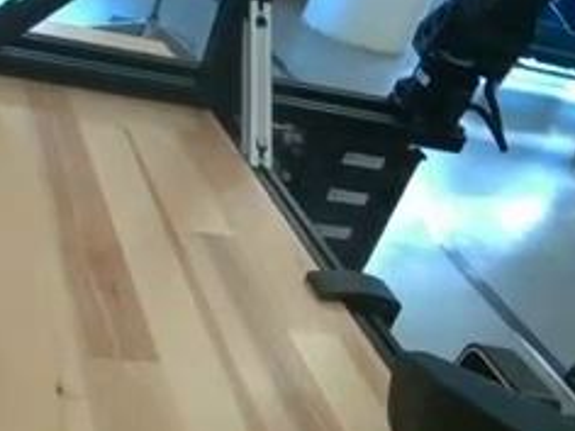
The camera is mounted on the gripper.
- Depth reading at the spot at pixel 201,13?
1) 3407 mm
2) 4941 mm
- 1
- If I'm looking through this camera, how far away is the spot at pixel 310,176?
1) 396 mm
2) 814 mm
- 2
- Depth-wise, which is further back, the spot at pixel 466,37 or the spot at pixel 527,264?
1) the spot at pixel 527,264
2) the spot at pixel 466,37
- 1
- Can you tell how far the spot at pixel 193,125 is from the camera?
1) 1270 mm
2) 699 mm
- 2
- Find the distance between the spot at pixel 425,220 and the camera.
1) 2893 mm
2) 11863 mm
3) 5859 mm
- 1
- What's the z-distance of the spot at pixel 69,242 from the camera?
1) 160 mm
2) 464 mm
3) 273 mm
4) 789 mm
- 2
